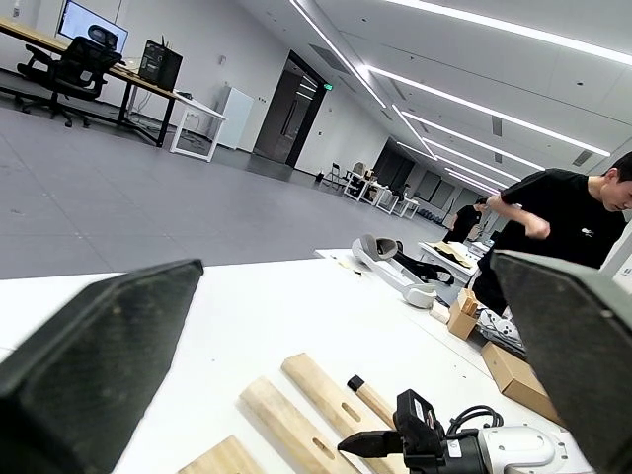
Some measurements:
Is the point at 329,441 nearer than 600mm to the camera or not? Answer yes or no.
Yes.

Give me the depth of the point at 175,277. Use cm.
8.0cm.

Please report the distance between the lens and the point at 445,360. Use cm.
68.3cm.

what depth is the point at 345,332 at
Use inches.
23.5in.

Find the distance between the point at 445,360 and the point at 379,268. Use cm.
34.6cm.

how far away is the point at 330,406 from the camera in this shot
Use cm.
37.0cm.

